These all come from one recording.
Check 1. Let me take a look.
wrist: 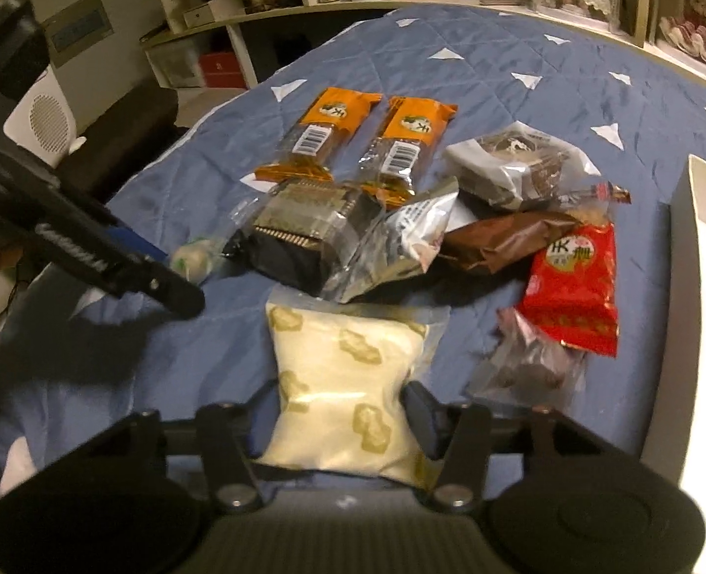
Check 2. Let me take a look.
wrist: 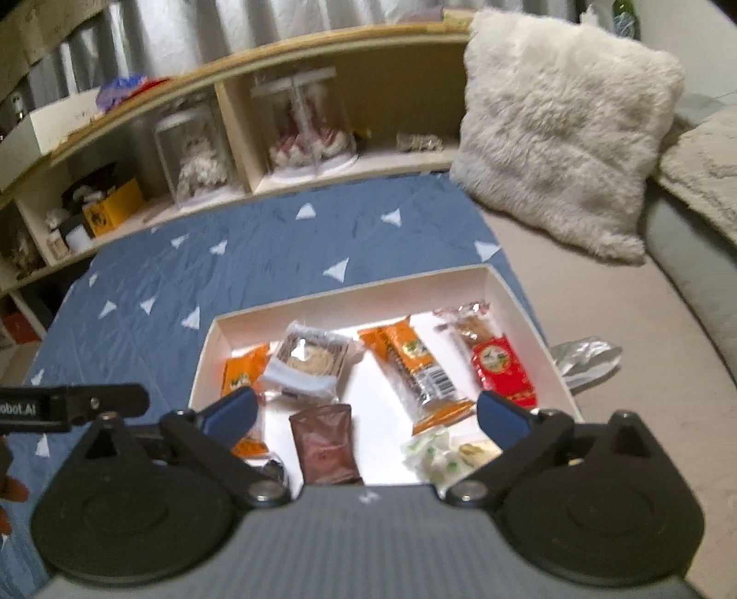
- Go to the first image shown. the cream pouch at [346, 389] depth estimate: 0.13 m
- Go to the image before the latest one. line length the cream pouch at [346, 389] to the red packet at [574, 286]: 0.12 m
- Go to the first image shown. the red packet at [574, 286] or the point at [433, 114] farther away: The point at [433, 114]
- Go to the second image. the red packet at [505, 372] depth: 0.28 m
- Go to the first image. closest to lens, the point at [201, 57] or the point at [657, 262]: The point at [657, 262]
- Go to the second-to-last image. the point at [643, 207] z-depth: 0.21 m
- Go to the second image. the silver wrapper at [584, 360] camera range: 0.30 m
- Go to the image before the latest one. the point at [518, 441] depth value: 0.08 m
